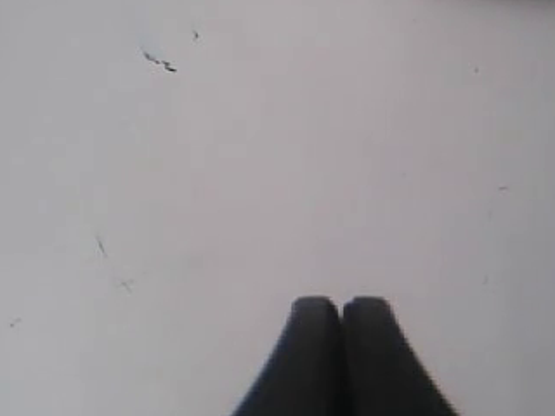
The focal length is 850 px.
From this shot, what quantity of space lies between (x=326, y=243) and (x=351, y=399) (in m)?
0.20

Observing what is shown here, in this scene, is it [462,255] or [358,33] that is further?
[358,33]

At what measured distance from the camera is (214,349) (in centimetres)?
28.2

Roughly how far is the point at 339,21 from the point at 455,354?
12.9 centimetres

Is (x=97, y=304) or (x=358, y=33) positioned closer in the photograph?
(x=97, y=304)

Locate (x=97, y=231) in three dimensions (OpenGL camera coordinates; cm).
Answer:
(-6.1, -0.8, -29.6)

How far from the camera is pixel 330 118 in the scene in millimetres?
306

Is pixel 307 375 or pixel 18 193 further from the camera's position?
pixel 18 193

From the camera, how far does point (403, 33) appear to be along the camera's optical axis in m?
0.32

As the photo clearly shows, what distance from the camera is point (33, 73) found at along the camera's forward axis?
1.034 feet

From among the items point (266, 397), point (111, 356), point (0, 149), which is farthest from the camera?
point (0, 149)

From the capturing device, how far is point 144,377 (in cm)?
28.0

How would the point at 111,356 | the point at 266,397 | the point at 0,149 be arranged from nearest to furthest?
the point at 266,397 < the point at 111,356 < the point at 0,149

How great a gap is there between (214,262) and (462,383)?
90 millimetres

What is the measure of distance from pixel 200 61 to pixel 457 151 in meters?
0.10

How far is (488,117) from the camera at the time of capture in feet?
1.00

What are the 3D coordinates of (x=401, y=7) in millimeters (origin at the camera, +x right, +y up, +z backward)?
(47, 76, -319)

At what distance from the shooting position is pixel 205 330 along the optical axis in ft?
0.93

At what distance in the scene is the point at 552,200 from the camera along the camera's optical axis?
293mm

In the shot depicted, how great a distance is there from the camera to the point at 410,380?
0.09m

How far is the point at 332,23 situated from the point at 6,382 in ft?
0.55

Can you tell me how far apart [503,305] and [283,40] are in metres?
0.12

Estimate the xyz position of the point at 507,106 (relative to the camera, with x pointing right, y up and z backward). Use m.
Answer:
(0.084, 0.037, -0.305)
